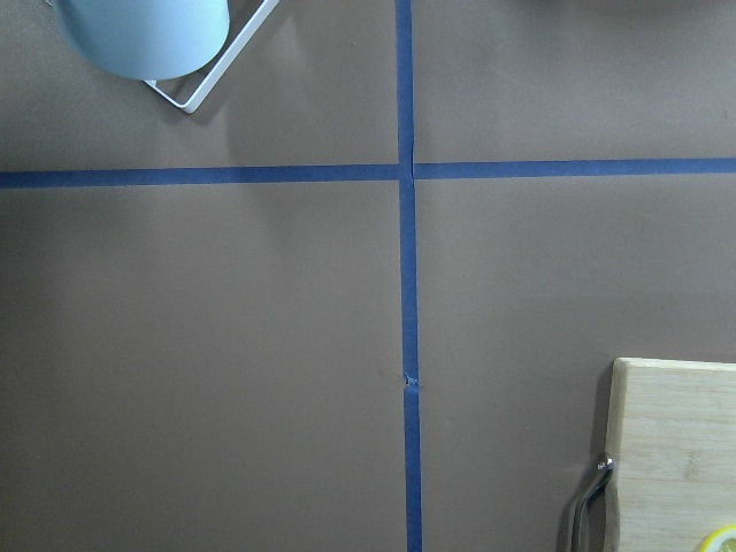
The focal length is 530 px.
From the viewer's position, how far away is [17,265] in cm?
33.2

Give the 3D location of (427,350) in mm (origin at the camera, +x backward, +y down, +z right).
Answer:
(-342, 45, 37)

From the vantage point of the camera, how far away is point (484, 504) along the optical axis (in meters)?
0.348

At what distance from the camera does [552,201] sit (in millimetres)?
339

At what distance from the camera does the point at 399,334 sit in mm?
341

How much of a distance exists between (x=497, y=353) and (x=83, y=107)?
0.985ft

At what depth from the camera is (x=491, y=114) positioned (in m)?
0.335

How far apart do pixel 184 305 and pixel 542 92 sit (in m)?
0.261

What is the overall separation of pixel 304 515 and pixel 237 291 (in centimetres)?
15.1

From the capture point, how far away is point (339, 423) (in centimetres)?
34.3

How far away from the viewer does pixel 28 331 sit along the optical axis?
13.16 inches

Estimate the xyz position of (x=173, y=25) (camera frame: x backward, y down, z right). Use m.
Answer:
(-0.219, -0.104, -0.080)

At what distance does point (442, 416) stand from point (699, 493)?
0.168m

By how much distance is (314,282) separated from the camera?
33.8 centimetres

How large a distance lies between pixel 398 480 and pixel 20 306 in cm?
26.3

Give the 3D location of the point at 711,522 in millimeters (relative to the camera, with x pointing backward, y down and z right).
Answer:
(-337, 154, 217)

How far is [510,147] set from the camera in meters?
0.336

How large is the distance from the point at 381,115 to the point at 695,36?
20.5 cm
